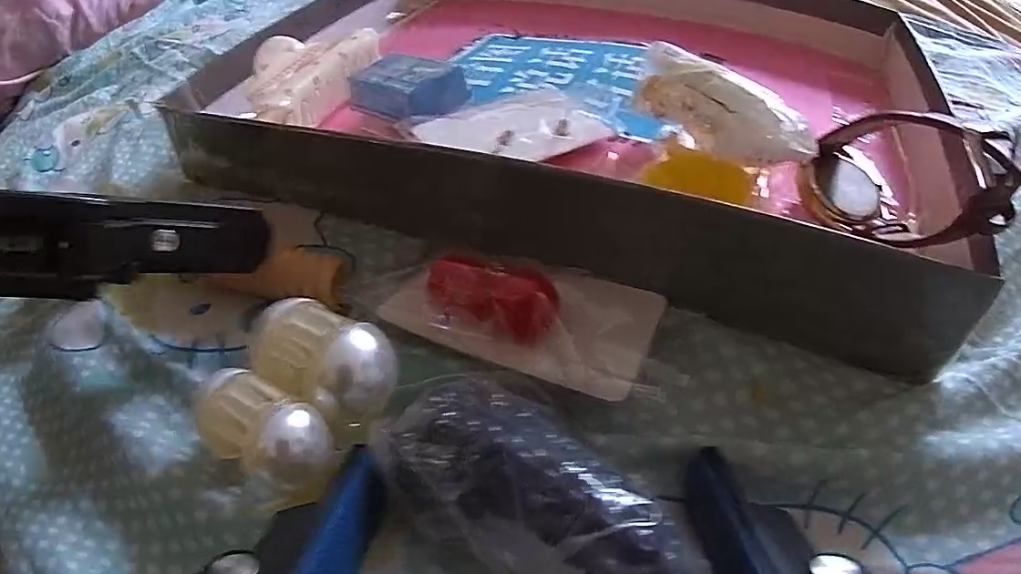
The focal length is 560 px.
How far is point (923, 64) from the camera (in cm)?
18.3
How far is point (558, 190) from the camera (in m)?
0.134
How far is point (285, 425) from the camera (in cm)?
10.0
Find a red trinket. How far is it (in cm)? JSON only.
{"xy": [504, 302], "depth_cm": 13.1}
